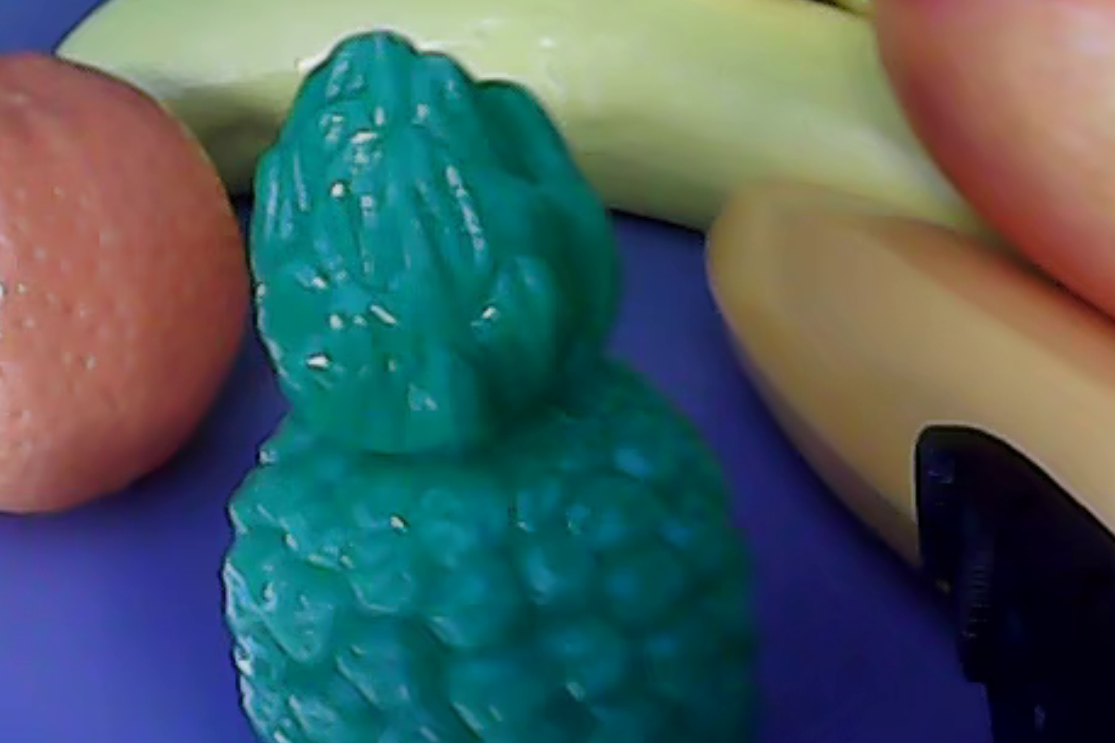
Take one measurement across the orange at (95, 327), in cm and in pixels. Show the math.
Actual span ≈ 4.5 cm
Endpoints: (95, 76), (95, 496)
Apparent span = 496 − 76 = 420 px
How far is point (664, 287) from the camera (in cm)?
21.6
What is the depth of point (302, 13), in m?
0.22
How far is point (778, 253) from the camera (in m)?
0.18
